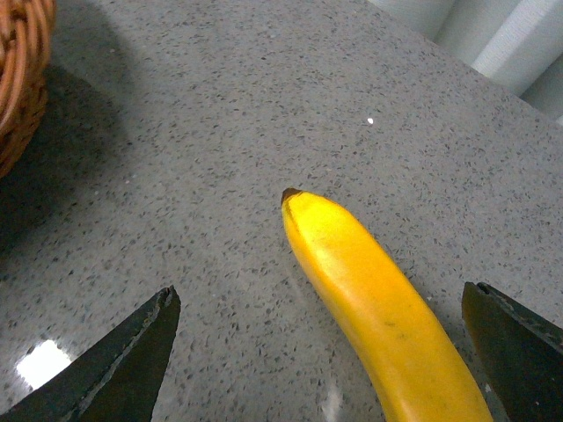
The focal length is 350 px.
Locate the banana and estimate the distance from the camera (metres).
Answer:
(374,304), 0.140 metres

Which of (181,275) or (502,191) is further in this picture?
(502,191)

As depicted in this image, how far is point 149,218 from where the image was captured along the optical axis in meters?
0.185

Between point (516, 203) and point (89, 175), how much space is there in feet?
0.830

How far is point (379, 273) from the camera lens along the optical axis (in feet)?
0.478

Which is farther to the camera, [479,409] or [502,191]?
[502,191]

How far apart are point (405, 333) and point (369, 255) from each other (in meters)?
0.034

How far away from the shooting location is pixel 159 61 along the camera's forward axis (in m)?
0.236

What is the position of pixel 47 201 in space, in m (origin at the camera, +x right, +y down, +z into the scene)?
(-0.124, -0.007, 0.183)

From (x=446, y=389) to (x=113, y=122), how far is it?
0.217m

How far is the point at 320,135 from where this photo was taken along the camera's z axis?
0.221 meters

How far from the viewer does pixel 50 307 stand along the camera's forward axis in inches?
6.32

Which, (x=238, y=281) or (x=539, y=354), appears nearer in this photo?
(x=539, y=354)

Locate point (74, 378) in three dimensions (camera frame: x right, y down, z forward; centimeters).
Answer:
(-3.8, 3.0, 6.4)

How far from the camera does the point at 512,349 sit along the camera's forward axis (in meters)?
0.081

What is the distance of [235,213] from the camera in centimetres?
19.2

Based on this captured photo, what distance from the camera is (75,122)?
0.207m

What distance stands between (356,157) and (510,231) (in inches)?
3.95
